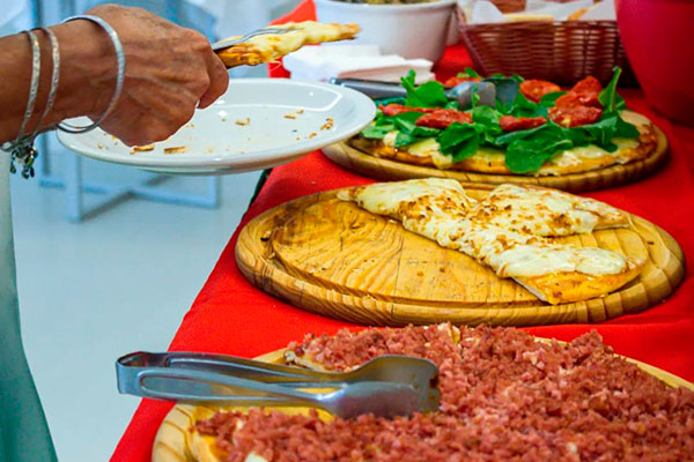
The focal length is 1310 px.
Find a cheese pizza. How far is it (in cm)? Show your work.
Pixel: (511, 128)
Edges: (349, 142), (655, 128)
Span in pixels = √((655 - 349)² + (142 - 128)²) = 306 px
True span ≈ 30.3 cm
Depth = focal length · true span / span in pixels = 1310 · 30.3 / 306 = 129.7 cm
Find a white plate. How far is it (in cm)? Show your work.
Pixel: (252, 141)
Edges: (65, 146), (375, 106)
Span in pixels = √((375 - 65)² + (146 - 106)²) = 313 px
True span ≈ 29.0 cm
Depth = focal length · true span / span in pixels = 1310 · 29.0 / 313 = 121.4 cm
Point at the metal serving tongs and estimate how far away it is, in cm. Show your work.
Pixel: (282, 382)
Edges: (118, 375), (440, 394)
Span in pixels = √((440 - 118)² + (394 - 375)²) = 323 px
True span ≈ 20.6 cm
Depth = focal length · true span / span in pixels = 1310 · 20.6 / 323 = 83.5 cm
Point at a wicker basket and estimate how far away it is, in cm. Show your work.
Pixel: (546, 49)
Edges: (460, 37), (625, 58)
Span in pixels = √((625 - 460)² + (58 - 37)²) = 166 px
True span ≈ 20.0 cm
Depth = focal length · true span / span in pixels = 1310 · 20.0 / 166 = 157.8 cm
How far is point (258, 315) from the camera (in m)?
1.001
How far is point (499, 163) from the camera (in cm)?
126.7
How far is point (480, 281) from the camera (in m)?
1.024
